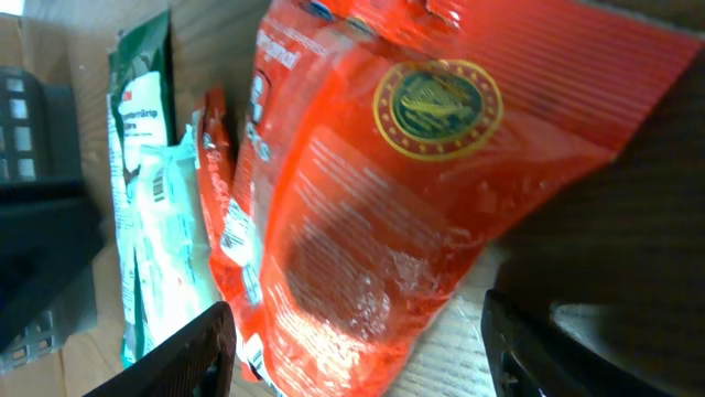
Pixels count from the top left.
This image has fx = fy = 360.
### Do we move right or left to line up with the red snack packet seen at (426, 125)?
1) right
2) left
1

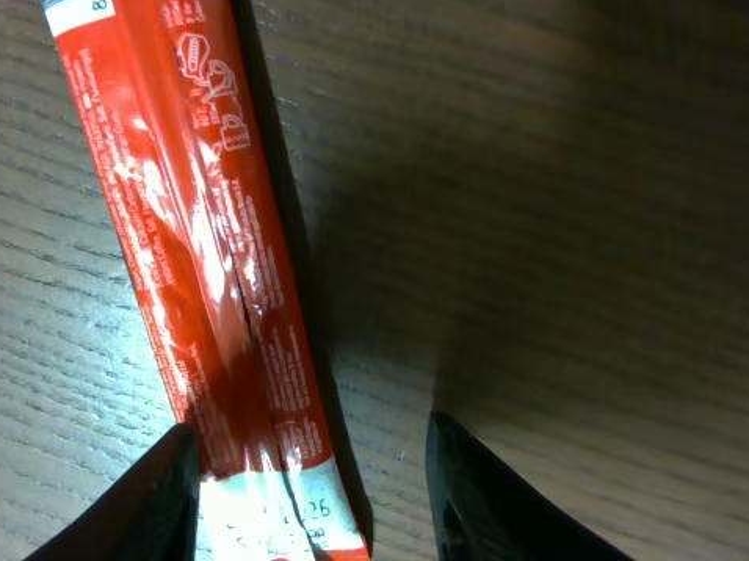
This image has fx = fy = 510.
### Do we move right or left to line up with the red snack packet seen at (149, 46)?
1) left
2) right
1

